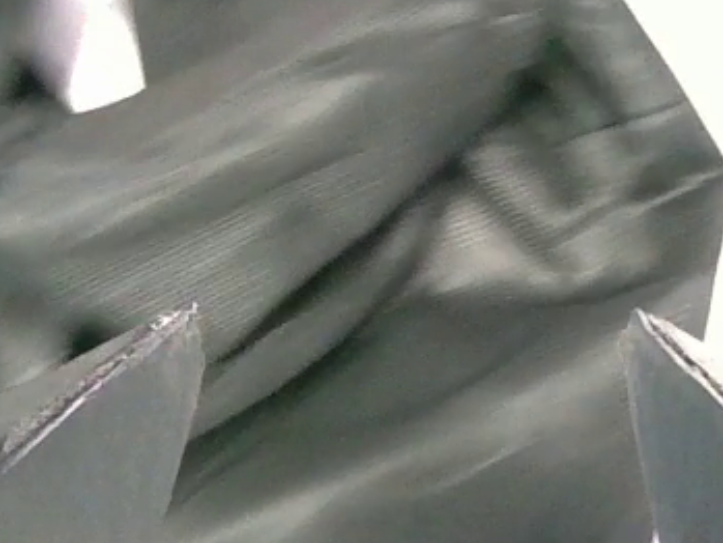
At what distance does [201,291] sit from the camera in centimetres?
29.2

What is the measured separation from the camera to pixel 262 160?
284 mm

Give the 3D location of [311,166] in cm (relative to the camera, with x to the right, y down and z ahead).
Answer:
(-1.7, -3.7, 28.5)

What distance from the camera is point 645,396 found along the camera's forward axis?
137mm

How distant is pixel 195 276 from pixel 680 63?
202mm

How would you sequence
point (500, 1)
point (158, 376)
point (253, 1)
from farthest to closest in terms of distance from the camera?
point (253, 1)
point (500, 1)
point (158, 376)

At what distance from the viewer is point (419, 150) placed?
29.1 cm

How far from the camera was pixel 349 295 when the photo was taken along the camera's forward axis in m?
0.304

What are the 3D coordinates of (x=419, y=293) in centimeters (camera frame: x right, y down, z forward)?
(2.2, 0.8, 30.8)

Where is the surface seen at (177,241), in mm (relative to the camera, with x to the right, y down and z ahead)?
(-64, -11, 292)

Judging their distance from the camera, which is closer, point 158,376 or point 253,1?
point 158,376

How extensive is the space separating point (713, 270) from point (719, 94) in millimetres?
74

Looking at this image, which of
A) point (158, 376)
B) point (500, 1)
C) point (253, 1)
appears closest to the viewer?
point (158, 376)

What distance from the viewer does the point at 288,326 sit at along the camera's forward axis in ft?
0.983

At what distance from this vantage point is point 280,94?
0.943ft

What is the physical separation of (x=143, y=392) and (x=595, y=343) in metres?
0.195

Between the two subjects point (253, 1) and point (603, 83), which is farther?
point (253, 1)

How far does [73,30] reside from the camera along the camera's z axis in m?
0.406

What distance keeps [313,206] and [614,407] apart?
12.7cm

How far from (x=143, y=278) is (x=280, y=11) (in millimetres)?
137

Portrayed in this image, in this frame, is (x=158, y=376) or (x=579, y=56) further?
(x=579, y=56)

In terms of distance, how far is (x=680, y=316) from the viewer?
0.278 meters

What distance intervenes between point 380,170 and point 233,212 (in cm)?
5.3
